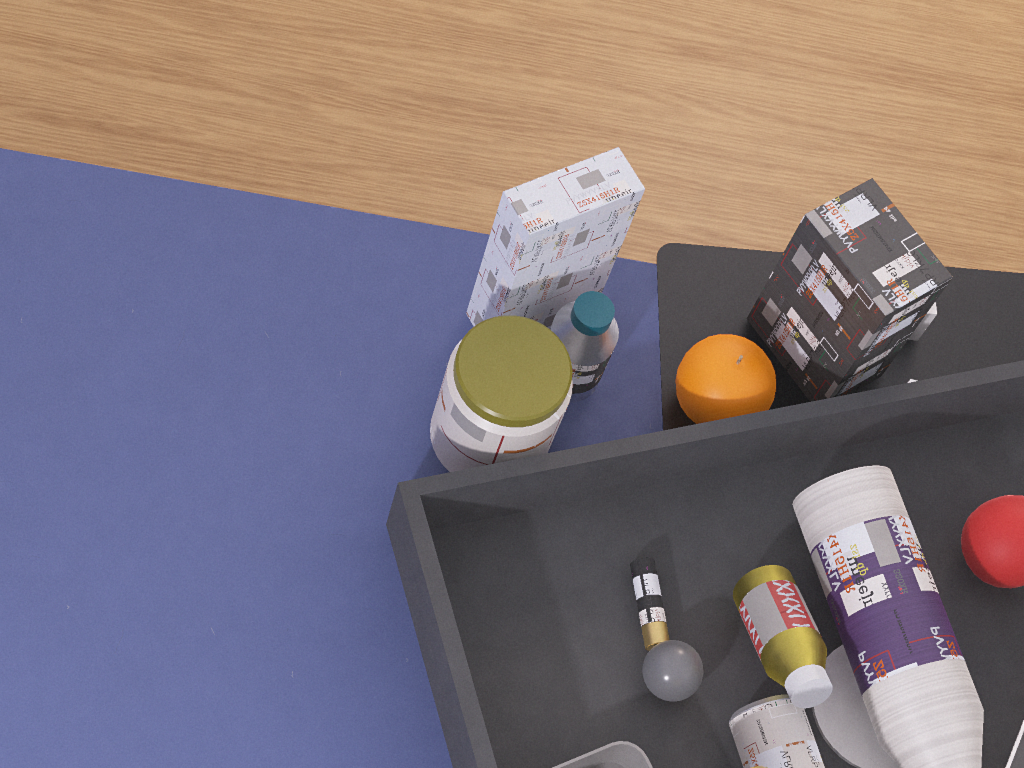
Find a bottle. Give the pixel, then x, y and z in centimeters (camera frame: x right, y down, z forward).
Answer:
(784, 634), at (18.8, 17.3, 140.6)

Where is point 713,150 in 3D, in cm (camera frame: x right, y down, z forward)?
(24.3, -28.1, 245.0)

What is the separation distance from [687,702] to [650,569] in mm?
98

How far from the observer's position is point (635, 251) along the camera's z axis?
2367mm

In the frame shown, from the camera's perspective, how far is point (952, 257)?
7.998 feet

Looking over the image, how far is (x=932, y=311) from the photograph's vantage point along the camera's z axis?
1578 mm

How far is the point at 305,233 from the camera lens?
61.78 inches

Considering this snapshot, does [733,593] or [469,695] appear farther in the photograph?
[733,593]

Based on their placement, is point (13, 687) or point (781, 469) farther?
point (781, 469)

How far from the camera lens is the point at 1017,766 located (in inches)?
55.18

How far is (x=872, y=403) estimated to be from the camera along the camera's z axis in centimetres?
149.6

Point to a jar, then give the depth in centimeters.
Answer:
(501, 394), 140.2 centimeters

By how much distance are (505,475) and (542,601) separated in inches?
4.09

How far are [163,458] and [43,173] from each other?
0.26 metres

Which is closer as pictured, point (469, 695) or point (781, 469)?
point (469, 695)

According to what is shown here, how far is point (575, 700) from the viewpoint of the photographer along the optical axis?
1.43 metres

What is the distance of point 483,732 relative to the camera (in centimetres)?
133.4

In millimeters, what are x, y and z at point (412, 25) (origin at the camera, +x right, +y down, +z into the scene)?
(-120, -434, 2460)

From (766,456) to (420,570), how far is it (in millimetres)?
301
